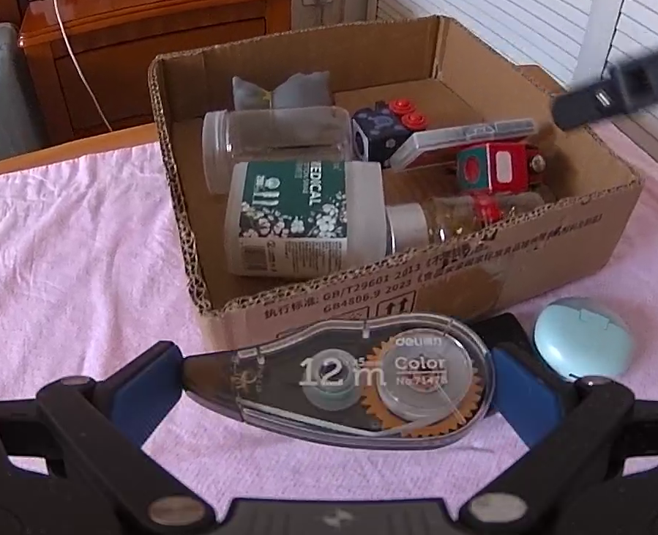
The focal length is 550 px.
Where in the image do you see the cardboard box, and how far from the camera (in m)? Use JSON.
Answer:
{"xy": [417, 293], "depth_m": 0.254}

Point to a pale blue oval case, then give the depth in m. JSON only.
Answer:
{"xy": [582, 348], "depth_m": 0.269}

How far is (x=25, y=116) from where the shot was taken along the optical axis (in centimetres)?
77.7

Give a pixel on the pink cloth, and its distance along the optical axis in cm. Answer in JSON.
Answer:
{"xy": [66, 271], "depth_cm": 32.4}

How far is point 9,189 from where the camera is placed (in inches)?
14.76

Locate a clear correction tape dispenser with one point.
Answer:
(351,385)

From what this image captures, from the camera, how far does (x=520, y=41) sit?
2.741 ft

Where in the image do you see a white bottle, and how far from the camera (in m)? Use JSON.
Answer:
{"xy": [307, 216], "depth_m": 0.276}

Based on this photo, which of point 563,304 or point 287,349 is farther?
point 563,304

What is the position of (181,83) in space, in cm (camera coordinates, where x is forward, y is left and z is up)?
(38.5, 11.2, 13.7)

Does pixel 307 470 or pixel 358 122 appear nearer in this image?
pixel 307 470

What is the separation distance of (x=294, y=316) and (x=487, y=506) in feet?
0.558

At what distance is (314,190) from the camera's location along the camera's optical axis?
0.941 ft

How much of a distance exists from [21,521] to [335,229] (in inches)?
8.95

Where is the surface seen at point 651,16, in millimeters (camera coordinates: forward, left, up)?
(531, -397, 299)

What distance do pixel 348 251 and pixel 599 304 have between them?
0.497 feet

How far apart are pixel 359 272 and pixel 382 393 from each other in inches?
3.78

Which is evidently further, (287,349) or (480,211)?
(480,211)

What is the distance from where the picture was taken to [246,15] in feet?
2.804

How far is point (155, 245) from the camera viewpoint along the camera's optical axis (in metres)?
0.341

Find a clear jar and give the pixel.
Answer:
(274, 143)

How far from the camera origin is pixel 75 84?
81.1 centimetres

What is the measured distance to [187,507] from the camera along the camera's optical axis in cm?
6.4
